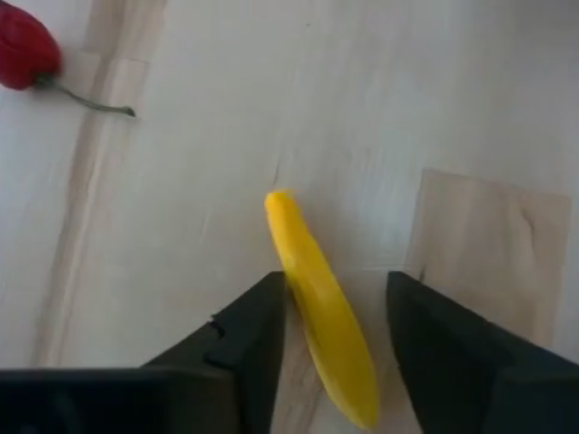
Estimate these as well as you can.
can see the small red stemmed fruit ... yes
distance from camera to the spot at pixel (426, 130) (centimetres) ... 11
